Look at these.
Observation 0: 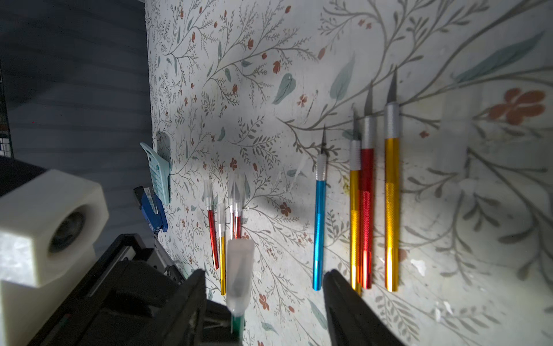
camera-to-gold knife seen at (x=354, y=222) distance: 14.2 centimetres.
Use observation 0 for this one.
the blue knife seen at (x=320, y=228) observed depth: 16.5 centimetres.
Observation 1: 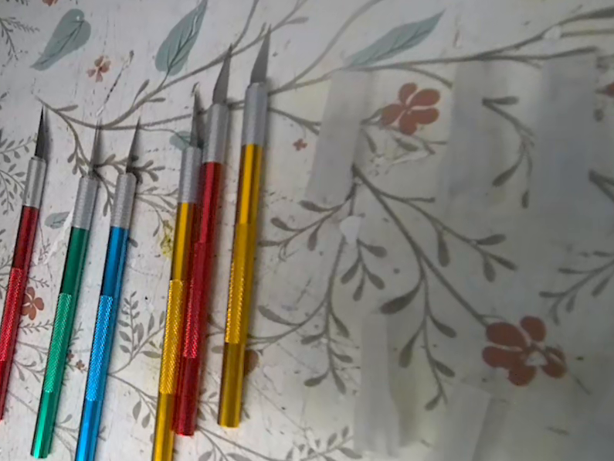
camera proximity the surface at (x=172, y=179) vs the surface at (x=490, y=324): The surface at (x=490, y=324).
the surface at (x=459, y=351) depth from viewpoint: 17.7 centimetres.
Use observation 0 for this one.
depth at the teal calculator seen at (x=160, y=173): 48.1 centimetres.
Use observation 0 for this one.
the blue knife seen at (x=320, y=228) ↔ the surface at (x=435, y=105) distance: 11.0 centimetres.
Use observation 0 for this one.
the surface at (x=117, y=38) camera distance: 56.7 centimetres.
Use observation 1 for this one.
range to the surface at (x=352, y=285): 18.5 centimetres.
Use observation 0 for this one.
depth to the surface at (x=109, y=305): 10.9 centimetres.
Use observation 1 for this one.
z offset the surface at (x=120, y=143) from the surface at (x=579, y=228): 3.3 centimetres.
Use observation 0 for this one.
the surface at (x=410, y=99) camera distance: 11.8 centimetres.
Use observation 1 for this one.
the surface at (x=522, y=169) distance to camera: 18.3 centimetres.
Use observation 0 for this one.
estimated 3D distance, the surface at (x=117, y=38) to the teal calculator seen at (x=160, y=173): 41.6 centimetres.
